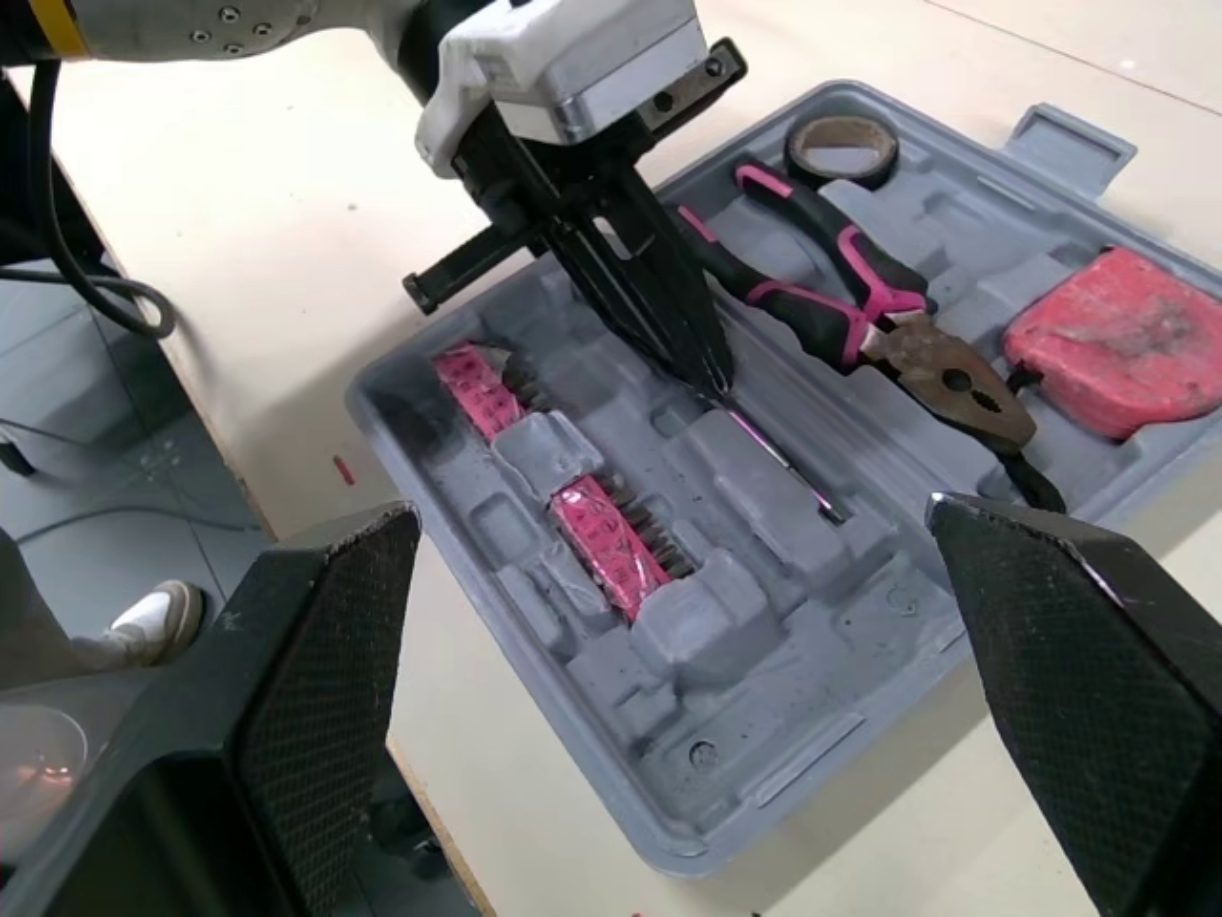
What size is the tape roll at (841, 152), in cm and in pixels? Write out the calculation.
Physical size ≈ 4.4 cm
Edges: (785, 152), (896, 152)
Size in the image = 896 − 785 = 111 px
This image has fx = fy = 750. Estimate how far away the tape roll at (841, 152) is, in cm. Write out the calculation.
Distance = focal length × physical size ÷ size in the image = 750 × 4.4 ÷ 111 = 29.7 cm
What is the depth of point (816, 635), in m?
0.20
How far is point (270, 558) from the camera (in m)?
0.07
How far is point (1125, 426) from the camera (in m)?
0.22
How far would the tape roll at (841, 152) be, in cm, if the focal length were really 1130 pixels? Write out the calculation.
Distance = focal length × physical size ÷ size in the image = 1130 × 4.4 ÷ 111 = 44.8 cm
